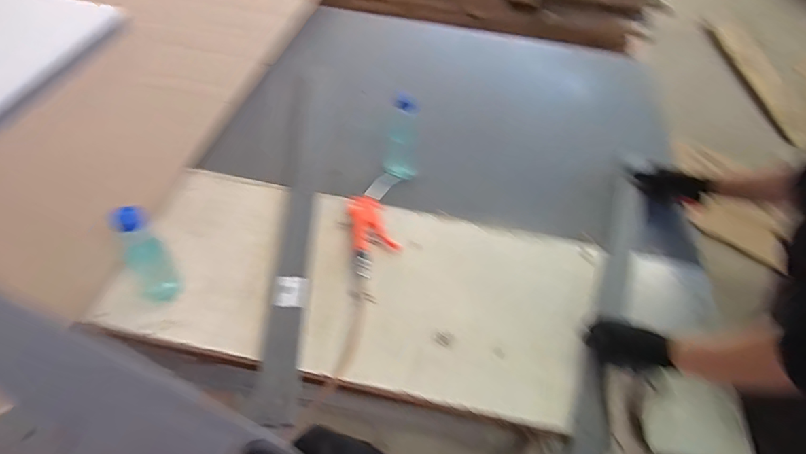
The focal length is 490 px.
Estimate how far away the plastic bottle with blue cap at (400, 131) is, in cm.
112.9
